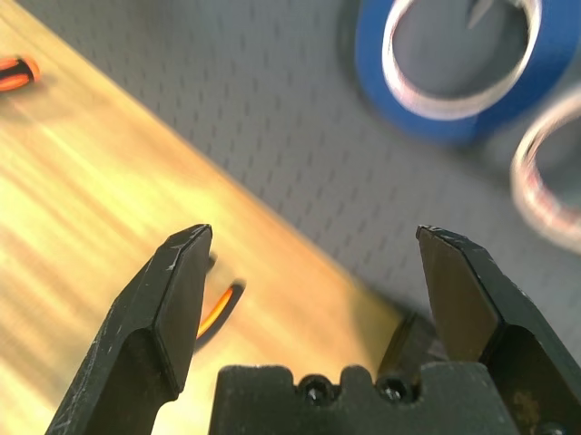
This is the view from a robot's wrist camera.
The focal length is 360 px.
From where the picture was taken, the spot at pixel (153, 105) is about 38.0 centimeters away.
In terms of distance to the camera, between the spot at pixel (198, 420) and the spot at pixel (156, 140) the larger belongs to the spot at pixel (156, 140).
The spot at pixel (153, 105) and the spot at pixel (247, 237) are 17.8 centimeters apart.
